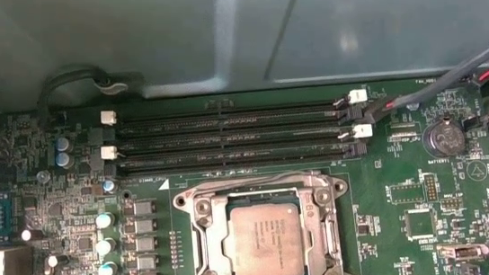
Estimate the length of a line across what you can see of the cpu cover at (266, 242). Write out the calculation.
Physical size ≈ 8.4 cm
Edge pixels: (192, 250), (339, 236)
Size in the image = √((339 - 192)² + (250 - 236)²) = 148 px
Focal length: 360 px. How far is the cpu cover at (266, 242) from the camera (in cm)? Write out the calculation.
Distance from the camera = focal length × physical size / size in the image = 360 × 8.4 / 148 = 20.4 cm
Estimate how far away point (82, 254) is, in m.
0.207
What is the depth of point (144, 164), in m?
0.212
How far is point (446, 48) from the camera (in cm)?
18.5
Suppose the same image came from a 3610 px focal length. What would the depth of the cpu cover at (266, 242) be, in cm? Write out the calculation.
Distance from the camera = focal length × physical size / size in the image = 3610 × 8.4 / 148 = 204.9 cm
